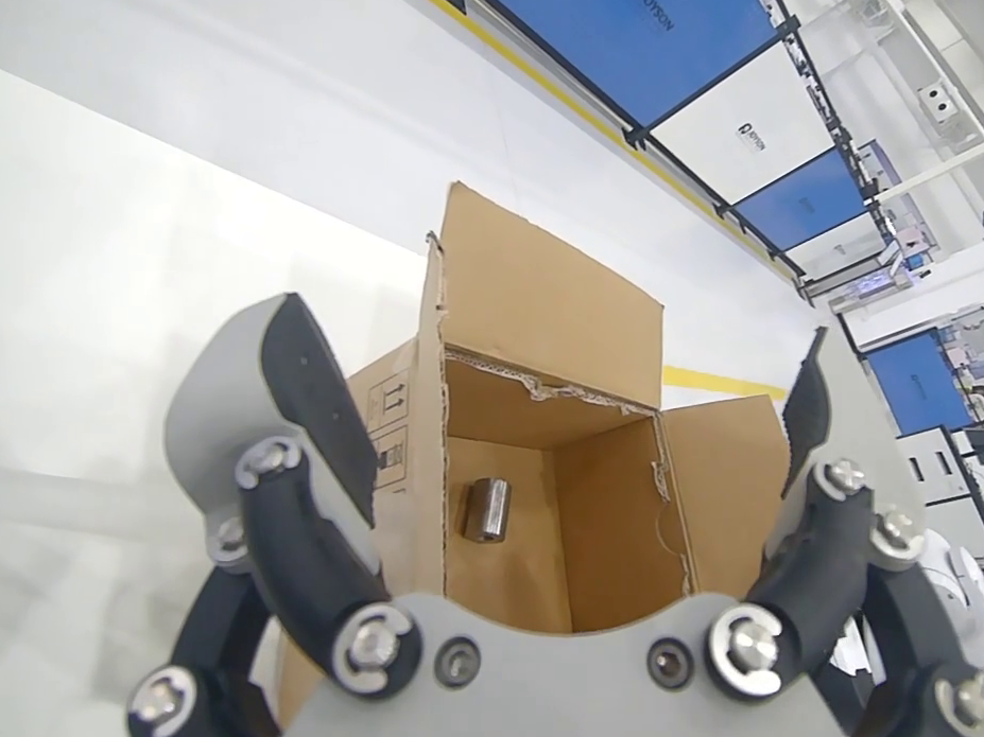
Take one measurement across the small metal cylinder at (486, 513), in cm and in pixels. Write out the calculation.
Actual size ≈ 5.8 cm
Opposite edges: (484, 541), (490, 478)
Size in the image = √((490 − 484)² + (541 − 478)²) = 63 px
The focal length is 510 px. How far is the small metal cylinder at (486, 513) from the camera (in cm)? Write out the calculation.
Distance from the camera = focal length × actual size ÷ size in the image = 510 × 5.8 ÷ 63 = 47.0 cm
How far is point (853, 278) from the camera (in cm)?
568.3
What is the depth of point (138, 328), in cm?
34.8
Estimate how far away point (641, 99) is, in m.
2.95
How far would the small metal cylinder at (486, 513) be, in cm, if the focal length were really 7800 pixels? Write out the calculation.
Distance from the camera = focal length × actual size ÷ size in the image = 7800 × 5.8 ÷ 63 = 718.1 cm
